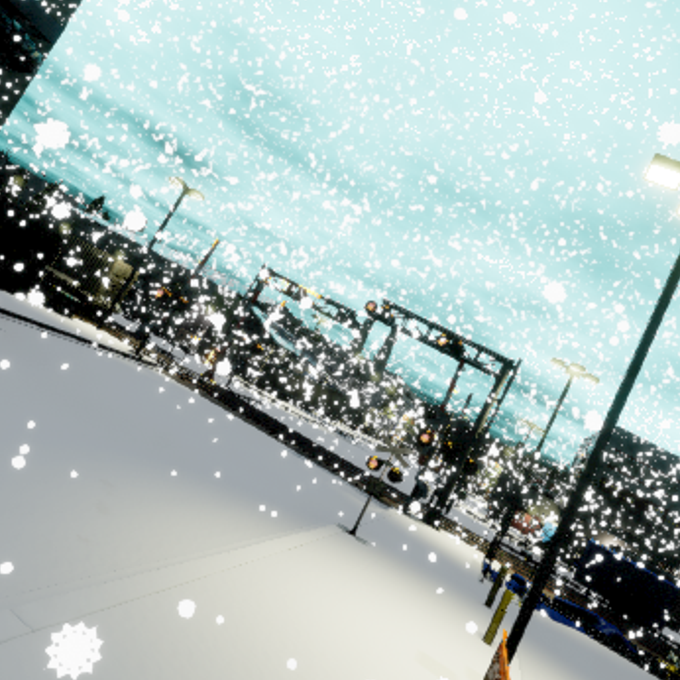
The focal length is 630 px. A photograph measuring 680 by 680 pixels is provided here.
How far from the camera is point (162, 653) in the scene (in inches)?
263

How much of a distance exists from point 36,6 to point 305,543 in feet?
72.8

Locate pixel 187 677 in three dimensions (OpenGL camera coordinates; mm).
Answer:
(-1450, -3207, -6509)

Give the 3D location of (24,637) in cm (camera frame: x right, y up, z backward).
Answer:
(-265, -248, -574)

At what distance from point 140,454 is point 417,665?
26.2 ft

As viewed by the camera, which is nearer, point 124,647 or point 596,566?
point 124,647

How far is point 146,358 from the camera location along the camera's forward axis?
3560 cm

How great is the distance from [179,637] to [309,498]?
48.6ft

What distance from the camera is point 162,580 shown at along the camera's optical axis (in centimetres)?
824

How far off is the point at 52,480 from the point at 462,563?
691 inches

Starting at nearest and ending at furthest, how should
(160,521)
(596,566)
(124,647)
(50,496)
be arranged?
(124,647)
(50,496)
(160,521)
(596,566)

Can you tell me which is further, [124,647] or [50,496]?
[50,496]

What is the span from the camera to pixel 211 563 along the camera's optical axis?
9.79 m

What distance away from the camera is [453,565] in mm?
22466

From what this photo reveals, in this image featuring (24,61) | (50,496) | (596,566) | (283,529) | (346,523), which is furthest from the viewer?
(596,566)

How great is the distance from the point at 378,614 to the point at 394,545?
814cm

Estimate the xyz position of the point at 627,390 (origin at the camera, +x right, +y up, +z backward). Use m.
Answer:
(5.04, -0.83, -10.88)

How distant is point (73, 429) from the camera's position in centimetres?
1426

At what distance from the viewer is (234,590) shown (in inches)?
368

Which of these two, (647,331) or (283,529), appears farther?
(283,529)

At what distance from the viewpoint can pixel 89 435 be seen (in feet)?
47.5

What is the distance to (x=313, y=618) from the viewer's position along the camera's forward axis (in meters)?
9.97

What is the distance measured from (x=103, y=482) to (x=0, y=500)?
306cm
